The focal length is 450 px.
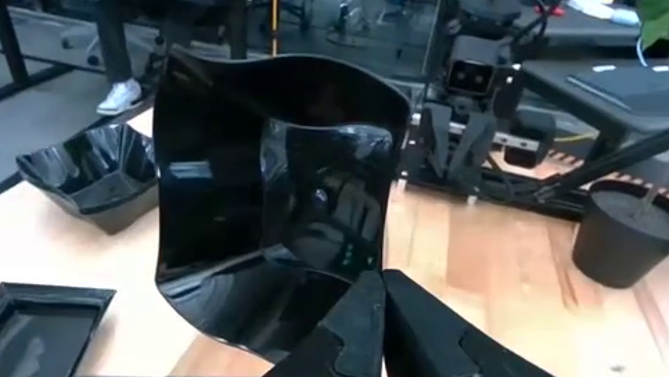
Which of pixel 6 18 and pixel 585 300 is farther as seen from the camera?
pixel 6 18

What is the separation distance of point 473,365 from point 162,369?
214mm

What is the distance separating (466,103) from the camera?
0.46m

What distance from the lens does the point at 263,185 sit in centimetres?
14.3

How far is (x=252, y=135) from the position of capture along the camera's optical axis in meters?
0.14

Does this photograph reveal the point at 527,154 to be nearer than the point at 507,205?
Yes

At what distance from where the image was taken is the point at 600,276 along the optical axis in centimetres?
55.1

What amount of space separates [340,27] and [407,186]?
3.24 meters

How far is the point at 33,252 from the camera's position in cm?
28.8

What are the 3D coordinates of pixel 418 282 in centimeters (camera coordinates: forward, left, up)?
(52.0, -9.9, -11.0)

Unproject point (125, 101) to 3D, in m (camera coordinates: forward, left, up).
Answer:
(2.495, 1.145, 0.472)

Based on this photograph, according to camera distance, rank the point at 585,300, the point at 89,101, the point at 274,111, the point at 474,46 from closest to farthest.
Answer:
1. the point at 274,111
2. the point at 474,46
3. the point at 585,300
4. the point at 89,101

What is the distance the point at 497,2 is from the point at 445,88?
100 mm

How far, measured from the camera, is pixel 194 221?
5.66 inches

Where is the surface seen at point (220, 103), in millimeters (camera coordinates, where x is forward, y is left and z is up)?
(137, 34, 25)

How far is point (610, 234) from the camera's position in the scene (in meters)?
0.52

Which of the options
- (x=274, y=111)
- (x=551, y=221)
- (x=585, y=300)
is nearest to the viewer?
(x=274, y=111)

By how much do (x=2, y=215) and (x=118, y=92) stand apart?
2.42 meters

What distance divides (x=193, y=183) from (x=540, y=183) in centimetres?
64.0

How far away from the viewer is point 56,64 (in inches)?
116.68

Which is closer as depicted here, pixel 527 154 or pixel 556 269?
pixel 527 154

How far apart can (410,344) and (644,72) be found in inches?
51.24

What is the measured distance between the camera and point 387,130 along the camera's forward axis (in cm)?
13.4
